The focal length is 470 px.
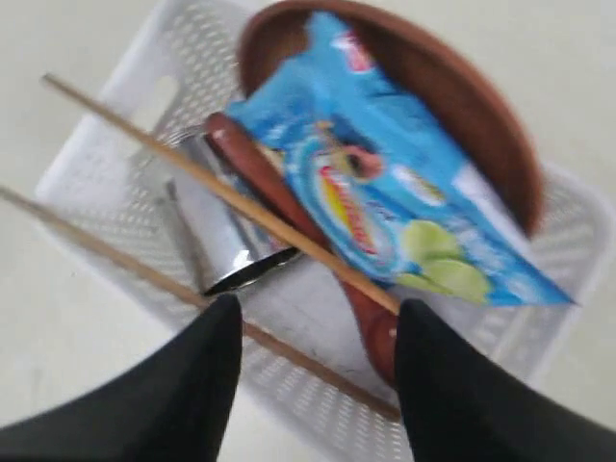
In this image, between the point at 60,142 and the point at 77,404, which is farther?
the point at 60,142

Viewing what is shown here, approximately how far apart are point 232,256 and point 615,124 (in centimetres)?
22.3

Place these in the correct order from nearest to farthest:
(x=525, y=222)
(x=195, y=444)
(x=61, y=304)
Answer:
(x=195, y=444), (x=525, y=222), (x=61, y=304)

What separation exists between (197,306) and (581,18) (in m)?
0.271

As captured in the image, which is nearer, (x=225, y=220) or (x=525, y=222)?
(x=525, y=222)

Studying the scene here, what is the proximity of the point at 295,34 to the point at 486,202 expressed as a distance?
100 millimetres

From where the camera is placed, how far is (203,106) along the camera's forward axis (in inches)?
10.82

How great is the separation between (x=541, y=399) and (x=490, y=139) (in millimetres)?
96

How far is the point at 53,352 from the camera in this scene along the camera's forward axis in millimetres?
305

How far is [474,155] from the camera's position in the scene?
15.9 centimetres

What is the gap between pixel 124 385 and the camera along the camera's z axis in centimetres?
7.4

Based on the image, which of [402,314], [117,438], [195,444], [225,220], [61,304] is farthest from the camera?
[61,304]

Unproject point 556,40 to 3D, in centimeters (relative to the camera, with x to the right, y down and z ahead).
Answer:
(14.5, -9.9, 27.8)

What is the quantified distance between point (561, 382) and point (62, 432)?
26.4cm

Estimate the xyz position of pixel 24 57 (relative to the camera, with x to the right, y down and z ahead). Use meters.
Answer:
(-0.203, -0.111, 0.344)

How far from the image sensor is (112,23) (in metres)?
0.334

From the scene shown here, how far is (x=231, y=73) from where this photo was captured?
0.894ft

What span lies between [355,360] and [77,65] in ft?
0.894

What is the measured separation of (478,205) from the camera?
149 mm

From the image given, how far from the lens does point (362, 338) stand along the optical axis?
0.256 m

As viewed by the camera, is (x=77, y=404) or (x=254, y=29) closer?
(x=77, y=404)

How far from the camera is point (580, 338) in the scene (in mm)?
256

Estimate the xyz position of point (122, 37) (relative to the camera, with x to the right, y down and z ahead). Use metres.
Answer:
(-0.128, -0.121, 0.331)
